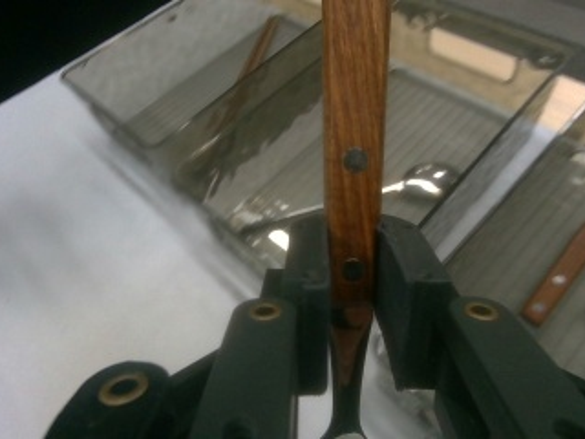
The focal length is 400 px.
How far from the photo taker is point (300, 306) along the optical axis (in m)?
0.069

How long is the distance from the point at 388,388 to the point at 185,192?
0.182 m

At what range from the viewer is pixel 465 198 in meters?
0.266

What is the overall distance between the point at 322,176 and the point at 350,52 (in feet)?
0.886

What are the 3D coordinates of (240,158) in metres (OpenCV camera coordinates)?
(-0.040, -0.047, 0.310)

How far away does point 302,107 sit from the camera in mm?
333

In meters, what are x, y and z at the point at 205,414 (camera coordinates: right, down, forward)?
(-0.010, 0.023, 0.047)

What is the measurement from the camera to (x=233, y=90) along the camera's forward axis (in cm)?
31.2

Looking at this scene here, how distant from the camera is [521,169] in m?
0.314

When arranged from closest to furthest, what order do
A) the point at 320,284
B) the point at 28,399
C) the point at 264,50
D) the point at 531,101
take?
the point at 320,284
the point at 531,101
the point at 28,399
the point at 264,50

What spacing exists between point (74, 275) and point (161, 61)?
9.17 inches

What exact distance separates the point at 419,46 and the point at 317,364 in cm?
37.1

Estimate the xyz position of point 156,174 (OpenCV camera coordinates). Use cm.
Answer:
(-12.2, -4.0, 36.6)

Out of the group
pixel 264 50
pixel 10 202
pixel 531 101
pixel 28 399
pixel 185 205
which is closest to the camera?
pixel 531 101

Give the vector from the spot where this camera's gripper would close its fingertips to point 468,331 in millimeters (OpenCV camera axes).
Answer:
(11, 11, -53)

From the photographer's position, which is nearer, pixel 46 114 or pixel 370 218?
pixel 370 218

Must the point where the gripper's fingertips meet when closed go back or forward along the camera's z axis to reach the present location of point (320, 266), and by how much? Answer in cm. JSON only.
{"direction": "back", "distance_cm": 3.8}

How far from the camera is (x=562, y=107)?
0.343 meters

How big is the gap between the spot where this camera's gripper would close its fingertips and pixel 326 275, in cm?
4.2

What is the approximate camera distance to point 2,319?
32.5 cm

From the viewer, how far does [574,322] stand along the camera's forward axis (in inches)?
9.74

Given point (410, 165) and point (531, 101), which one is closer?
point (531, 101)

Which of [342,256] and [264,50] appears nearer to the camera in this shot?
[342,256]

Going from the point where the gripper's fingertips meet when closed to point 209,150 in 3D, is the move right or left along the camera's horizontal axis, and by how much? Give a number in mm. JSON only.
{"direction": "left", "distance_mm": 73}

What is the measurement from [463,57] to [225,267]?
27.4cm

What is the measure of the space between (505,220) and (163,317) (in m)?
0.266

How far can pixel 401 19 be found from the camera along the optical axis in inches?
14.18
